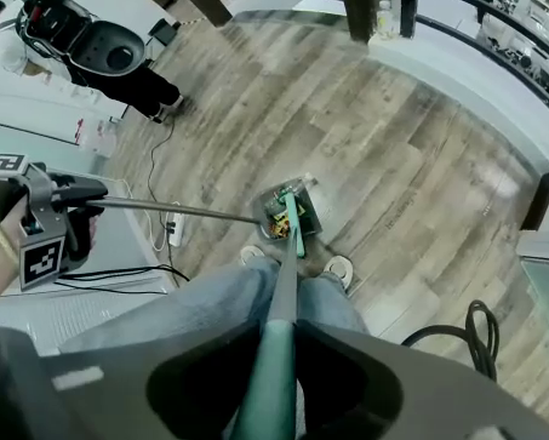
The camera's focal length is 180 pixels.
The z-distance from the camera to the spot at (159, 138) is 1.415 m.
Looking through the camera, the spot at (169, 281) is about 1.162 m away.
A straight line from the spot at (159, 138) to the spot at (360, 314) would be 1.917 m long.
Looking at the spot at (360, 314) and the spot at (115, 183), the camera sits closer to the spot at (360, 314).
